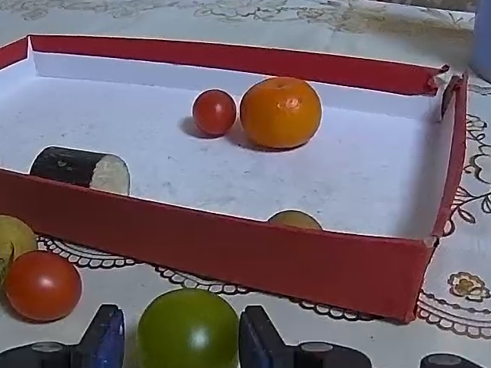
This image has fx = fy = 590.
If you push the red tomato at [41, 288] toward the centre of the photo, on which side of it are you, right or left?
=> left
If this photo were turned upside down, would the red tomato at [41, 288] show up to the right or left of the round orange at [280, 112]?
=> right
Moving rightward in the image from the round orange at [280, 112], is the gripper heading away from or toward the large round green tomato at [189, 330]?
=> away from
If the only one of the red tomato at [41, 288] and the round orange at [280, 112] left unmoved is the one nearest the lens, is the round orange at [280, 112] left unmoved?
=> no
